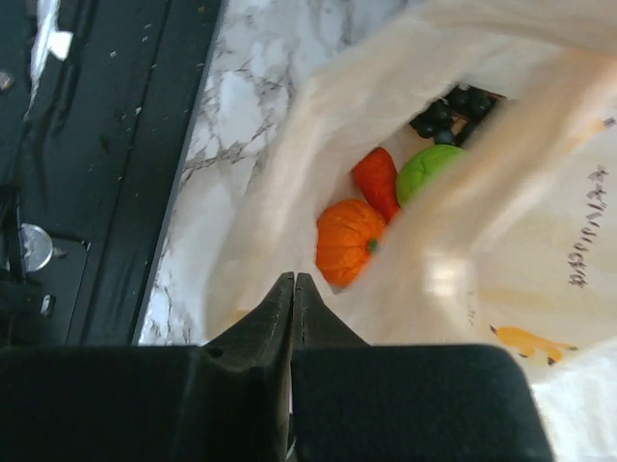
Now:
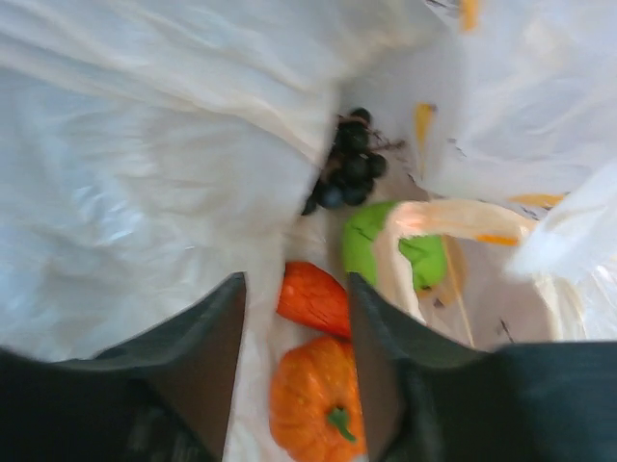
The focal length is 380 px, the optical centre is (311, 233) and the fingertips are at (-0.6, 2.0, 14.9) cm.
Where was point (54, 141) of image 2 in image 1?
out of view
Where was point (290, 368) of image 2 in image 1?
[342, 208]
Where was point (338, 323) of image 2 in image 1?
[382, 198]
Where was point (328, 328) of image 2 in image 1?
[374, 197]
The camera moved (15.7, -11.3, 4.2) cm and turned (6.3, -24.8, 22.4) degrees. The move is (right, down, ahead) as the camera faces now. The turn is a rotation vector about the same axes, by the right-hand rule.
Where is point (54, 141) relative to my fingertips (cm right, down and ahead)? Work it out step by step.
Same point in image 1: out of view, so can't triangulate
Estimated depth: about 26.4 cm
Right of the camera: about -18.1 cm
Down from the camera: about -6.5 cm
From the fingertips = (right, down, depth) - fingertips = (-18.1, -6.5, 26.4) - (-0.6, 2.0, 14.9) = (-17.5, -8.5, 11.5) cm
Between the fingers? no
